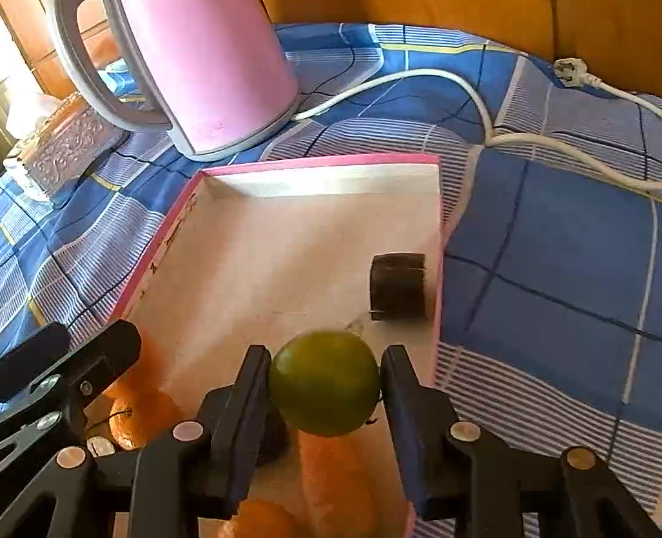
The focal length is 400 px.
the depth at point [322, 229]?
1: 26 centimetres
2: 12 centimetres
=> 1
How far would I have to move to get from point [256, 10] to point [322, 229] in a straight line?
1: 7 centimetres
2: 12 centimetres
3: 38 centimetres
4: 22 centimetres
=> 4
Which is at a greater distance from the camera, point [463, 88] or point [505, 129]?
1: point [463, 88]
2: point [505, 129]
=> 1
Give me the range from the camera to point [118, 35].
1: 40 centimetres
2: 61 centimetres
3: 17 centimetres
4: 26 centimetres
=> 4
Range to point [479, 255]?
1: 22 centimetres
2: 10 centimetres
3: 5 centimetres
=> 1
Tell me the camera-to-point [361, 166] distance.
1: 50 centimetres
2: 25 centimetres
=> 2
